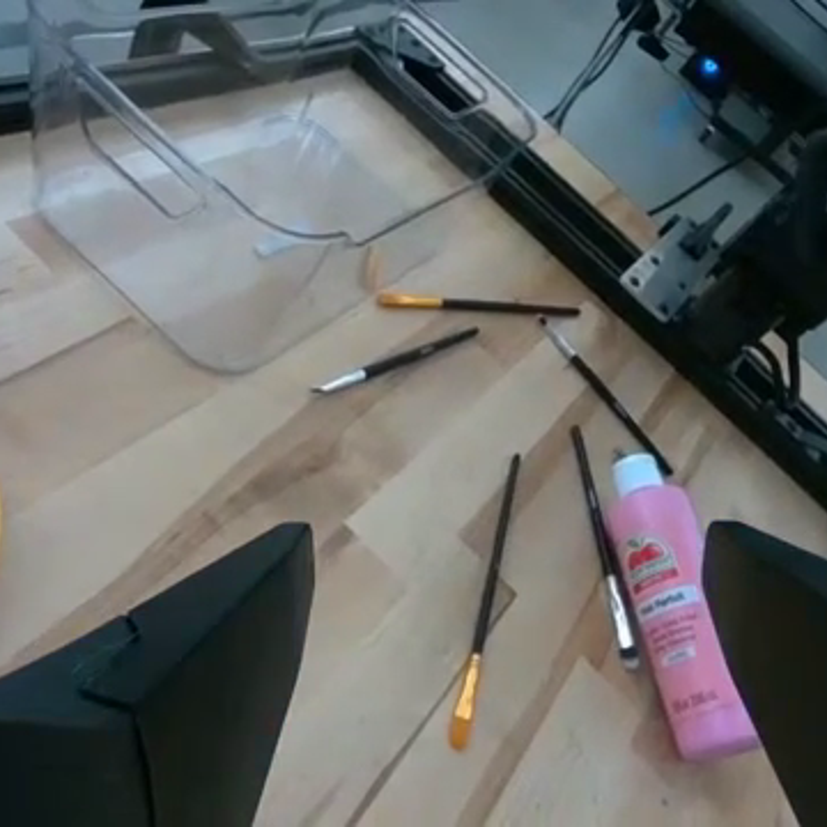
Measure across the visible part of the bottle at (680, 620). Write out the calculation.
Real span ≈ 16.4 cm
Edge pixels: (632, 454), (721, 756)
Apparent span = √((721 − 632)² + (756 − 454)²) = 315 px
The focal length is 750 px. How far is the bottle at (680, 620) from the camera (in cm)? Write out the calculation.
Distance from the camera = focal length × real span / apparent span = 750 × 16.4 / 315 = 39.0 cm
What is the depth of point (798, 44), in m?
0.81
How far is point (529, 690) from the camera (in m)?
0.35
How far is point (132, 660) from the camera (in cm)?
6.5
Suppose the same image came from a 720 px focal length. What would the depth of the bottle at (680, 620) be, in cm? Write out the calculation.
Distance from the camera = focal length × real span / apparent span = 720 × 16.4 / 315 = 37.5 cm
